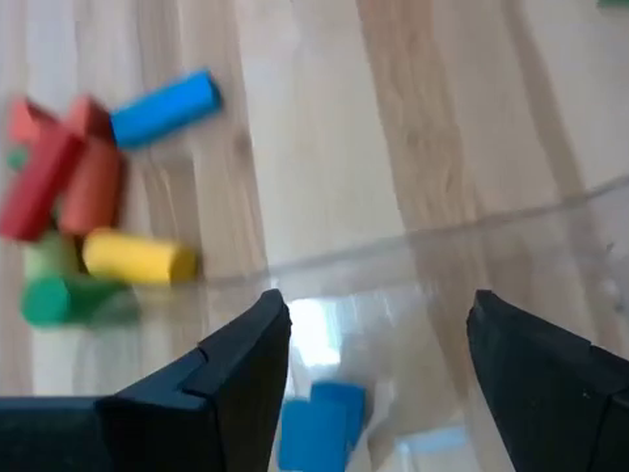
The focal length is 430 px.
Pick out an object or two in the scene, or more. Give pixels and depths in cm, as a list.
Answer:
- blue block (317,422): 19.5 cm

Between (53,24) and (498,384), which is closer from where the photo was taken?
(498,384)

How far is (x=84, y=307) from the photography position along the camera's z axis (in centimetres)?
24.4

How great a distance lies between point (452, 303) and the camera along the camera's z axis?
0.789 feet

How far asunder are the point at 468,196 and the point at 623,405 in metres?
0.209

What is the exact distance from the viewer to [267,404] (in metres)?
0.084

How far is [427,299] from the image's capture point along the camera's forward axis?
24.4cm

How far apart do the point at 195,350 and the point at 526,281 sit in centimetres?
21.3

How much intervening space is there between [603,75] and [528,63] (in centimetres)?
4.4

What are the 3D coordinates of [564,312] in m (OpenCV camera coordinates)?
(0.138, 0.042, 0.226)

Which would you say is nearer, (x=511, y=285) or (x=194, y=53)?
(x=511, y=285)

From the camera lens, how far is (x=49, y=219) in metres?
0.274

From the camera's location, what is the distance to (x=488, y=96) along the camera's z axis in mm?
260

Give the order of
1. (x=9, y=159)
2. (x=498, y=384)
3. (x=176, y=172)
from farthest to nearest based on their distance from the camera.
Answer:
1. (x=9, y=159)
2. (x=176, y=172)
3. (x=498, y=384)

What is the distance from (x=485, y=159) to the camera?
0.253 metres

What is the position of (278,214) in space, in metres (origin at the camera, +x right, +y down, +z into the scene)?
(-0.023, -0.014, 0.276)

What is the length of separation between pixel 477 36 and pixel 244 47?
160mm

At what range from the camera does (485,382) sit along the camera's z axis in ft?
0.303
